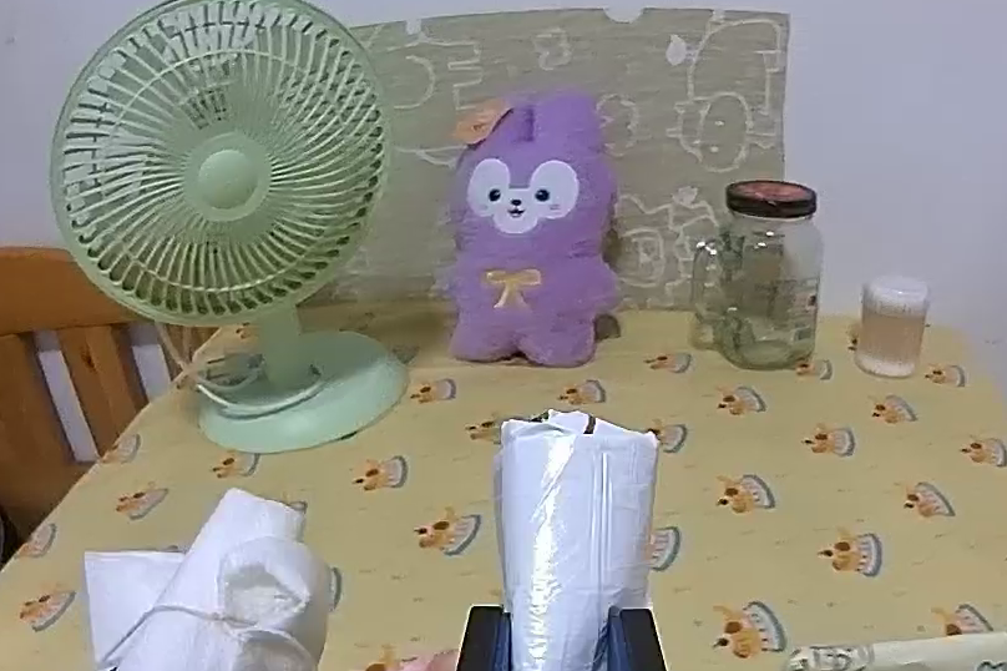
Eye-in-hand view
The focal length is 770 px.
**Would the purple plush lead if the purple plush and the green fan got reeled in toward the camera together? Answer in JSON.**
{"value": "no"}

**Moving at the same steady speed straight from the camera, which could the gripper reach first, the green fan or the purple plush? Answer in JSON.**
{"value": "the green fan"}

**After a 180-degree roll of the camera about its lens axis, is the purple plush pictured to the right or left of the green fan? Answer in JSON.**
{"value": "left"}

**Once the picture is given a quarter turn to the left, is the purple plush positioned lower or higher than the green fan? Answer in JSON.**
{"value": "higher"}

